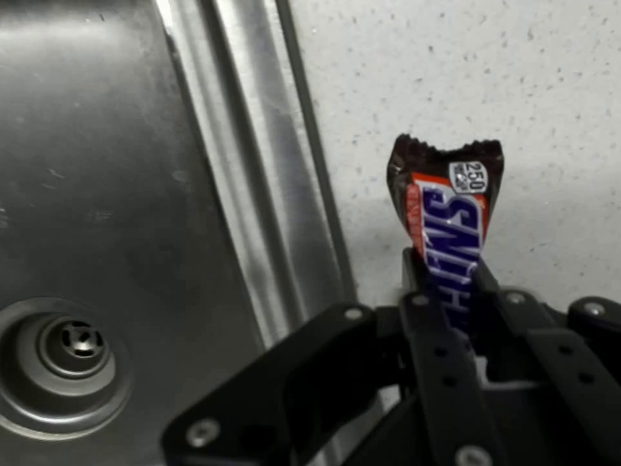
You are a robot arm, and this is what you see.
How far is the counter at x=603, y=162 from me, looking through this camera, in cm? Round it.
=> 22
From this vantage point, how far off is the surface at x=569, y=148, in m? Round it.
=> 0.22
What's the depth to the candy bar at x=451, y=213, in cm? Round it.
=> 14
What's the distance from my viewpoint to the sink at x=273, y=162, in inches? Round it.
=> 8
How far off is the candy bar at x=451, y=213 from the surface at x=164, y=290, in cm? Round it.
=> 27
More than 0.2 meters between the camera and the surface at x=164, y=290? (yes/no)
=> yes
